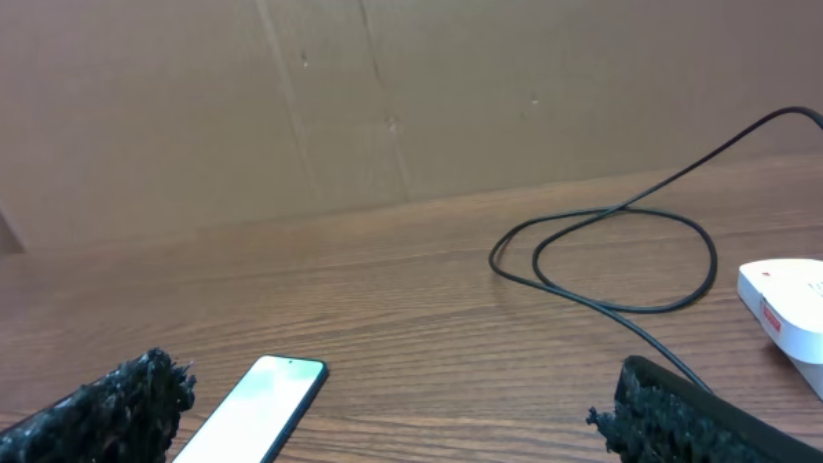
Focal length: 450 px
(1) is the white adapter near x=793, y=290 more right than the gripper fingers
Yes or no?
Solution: yes
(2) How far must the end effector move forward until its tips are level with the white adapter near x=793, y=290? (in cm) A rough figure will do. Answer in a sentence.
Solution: Along where the gripper points, the separation between its tips and the white adapter near x=793, y=290 is 17cm.
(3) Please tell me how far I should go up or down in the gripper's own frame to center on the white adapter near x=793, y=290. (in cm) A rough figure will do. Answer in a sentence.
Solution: The up/down move of the end effector in its own frame that lines it up with the white adapter near x=793, y=290 is 10cm down.
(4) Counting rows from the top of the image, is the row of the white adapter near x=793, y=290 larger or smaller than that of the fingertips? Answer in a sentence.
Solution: The row number is smaller for the white adapter near x=793, y=290.
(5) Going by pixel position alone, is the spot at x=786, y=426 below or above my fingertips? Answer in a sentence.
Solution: In the image, the spot at x=786, y=426 is below the fingertips.
